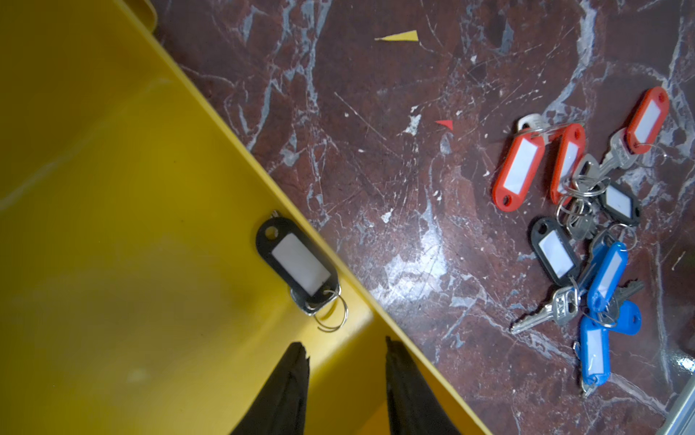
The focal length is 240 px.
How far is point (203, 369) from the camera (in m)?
0.12
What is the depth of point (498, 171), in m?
0.15
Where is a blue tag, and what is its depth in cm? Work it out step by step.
Location: (609, 274)
Edges: (591, 311), (623, 243)
Span in pixels = sqrt((623 - 591)^2 + (311 - 243)^2) = 75 px
True span ≈ 5.0 cm
Distance from the camera = focal length * true span / span in pixels = 240 * 5.0 / 75 = 16.0 cm
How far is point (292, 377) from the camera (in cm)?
7.5
